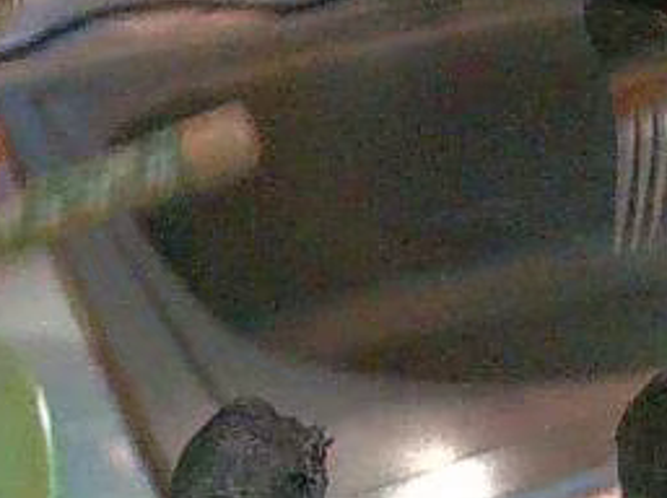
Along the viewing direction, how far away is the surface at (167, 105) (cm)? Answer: Approx. 51.0 centimeters
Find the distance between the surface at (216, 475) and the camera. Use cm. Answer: Approx. 8.3 centimeters
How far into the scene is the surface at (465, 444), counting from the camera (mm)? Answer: Approx. 245 millimeters
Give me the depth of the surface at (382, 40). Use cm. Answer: Approx. 56.8 centimeters
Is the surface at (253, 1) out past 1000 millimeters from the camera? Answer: No
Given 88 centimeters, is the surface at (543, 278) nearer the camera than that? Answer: Yes
